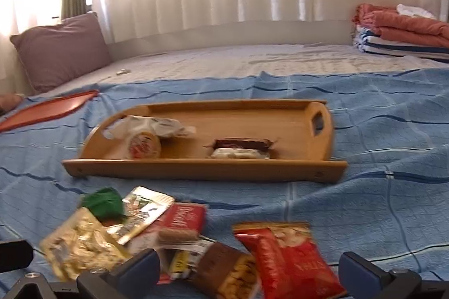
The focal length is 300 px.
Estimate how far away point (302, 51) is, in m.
1.293
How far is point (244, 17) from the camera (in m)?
1.500
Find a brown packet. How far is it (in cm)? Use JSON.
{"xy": [228, 278], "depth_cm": 20.3}
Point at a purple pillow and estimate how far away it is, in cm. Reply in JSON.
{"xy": [63, 48], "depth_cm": 127.3}
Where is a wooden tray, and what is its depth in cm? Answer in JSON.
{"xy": [333, 169], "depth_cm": 31.5}
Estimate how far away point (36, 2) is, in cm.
113.7
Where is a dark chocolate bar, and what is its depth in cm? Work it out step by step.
Location: (242, 144)
Endpoints: (212, 143), (271, 146)
Size in pixels = √((271 - 212)² + (146 - 143)²) = 59 px
Physical size ≈ 7.4 cm
Distance = focal length × physical size / size in pixels = 300 × 7.4 / 59 = 37.6 cm
